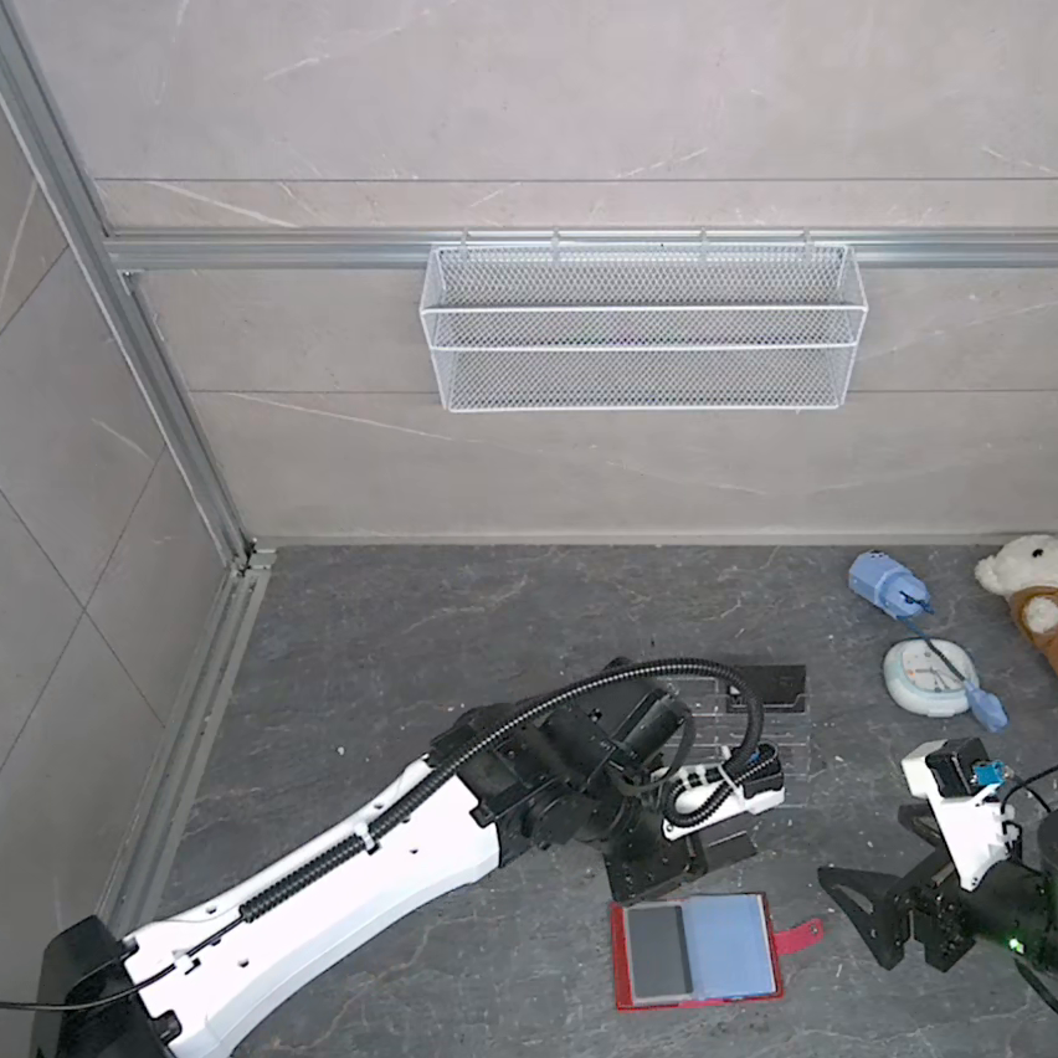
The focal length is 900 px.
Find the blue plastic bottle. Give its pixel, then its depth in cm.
(881, 578), 111.5 cm
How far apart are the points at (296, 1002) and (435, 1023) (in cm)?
13.5
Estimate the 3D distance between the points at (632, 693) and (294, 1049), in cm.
53.6
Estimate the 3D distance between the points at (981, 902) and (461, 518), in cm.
87.9
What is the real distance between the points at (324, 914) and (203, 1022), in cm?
6.8
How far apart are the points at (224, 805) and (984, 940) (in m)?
0.780
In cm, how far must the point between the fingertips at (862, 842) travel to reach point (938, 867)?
9.5
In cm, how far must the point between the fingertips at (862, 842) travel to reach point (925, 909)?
10.3
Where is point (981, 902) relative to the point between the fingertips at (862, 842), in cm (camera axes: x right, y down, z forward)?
5.1, 1.4, -10.2
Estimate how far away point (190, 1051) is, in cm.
40.9
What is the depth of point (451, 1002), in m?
0.848
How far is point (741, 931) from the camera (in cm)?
88.7
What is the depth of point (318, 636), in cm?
113.6
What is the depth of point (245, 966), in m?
0.425
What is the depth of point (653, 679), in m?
0.556
